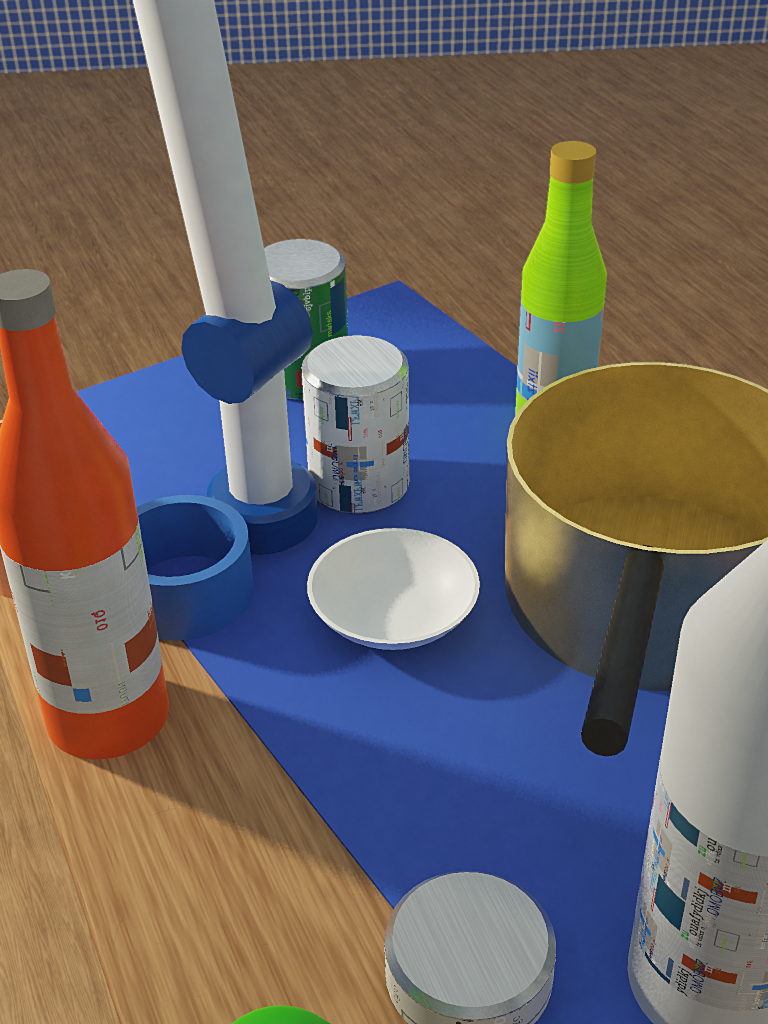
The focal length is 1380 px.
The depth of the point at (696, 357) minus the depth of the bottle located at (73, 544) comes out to 1921 millimetres.
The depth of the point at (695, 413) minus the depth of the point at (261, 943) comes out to 225 millimetres.
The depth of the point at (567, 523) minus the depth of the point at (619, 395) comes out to -143 millimetres.
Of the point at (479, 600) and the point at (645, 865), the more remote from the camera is the point at (479, 600).
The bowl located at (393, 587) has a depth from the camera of 932 millimetres.
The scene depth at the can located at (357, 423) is 945 millimetres.
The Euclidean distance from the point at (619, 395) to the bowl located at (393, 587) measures 204 millimetres.
